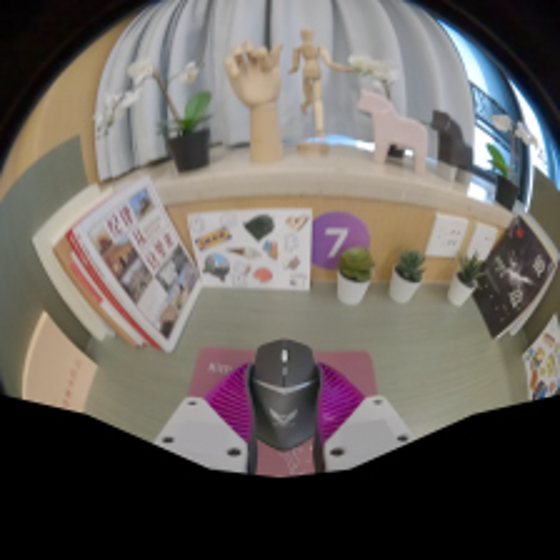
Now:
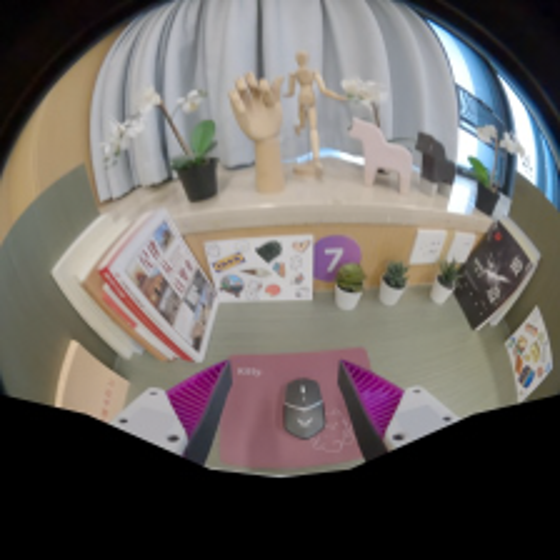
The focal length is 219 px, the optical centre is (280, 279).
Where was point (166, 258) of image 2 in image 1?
[140, 228]
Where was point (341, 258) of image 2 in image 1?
[345, 241]
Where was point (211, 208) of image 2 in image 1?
[196, 176]
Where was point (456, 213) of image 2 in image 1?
[477, 200]
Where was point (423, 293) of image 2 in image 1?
[440, 293]
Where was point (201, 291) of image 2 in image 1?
[180, 270]
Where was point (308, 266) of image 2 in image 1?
[305, 248]
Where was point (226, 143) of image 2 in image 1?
[227, 121]
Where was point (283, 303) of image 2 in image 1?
[275, 292]
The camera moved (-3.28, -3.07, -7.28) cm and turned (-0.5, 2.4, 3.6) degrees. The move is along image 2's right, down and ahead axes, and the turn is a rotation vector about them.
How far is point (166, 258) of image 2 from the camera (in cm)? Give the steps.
In image 1: (140, 228)
Lens distortion: too large to triangulate
Depth by eye ≈ 34.0 cm
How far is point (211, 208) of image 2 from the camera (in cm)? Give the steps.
In image 1: (196, 176)
Lens distortion: too large to triangulate
Depth by eye ≈ 37.7 cm
